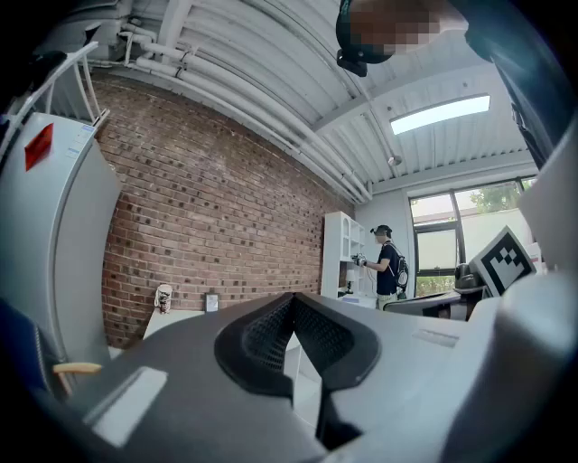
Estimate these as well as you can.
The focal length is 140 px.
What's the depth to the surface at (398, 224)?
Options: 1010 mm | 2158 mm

2158 mm

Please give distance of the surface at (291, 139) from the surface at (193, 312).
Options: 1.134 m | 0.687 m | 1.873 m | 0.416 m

1.873 m

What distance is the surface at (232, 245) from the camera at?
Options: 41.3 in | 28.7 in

41.3 in

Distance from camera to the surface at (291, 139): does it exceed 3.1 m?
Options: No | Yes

No

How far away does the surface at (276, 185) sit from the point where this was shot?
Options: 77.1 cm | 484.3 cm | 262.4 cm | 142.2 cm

142.2 cm

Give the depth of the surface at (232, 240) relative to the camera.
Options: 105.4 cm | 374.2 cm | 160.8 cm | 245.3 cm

105.4 cm

